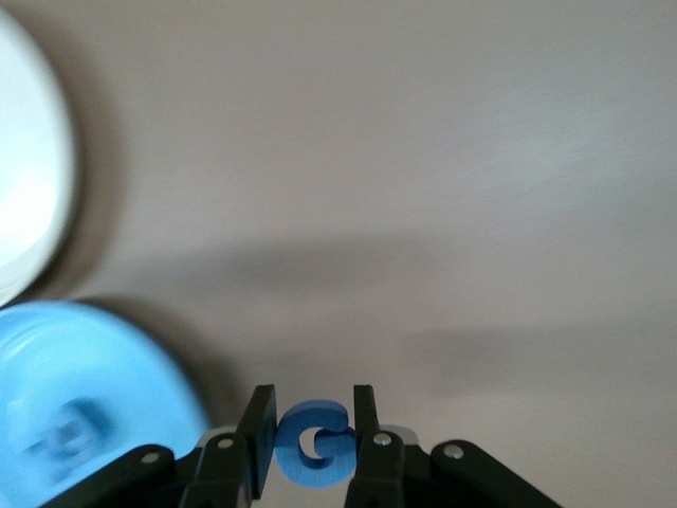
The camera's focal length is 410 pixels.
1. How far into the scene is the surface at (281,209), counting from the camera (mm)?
231
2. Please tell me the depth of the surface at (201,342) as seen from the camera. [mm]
246
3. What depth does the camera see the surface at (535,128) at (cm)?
20.9
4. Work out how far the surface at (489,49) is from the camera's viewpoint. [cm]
20.8
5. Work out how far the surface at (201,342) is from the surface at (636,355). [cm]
24.2
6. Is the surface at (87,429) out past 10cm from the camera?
yes
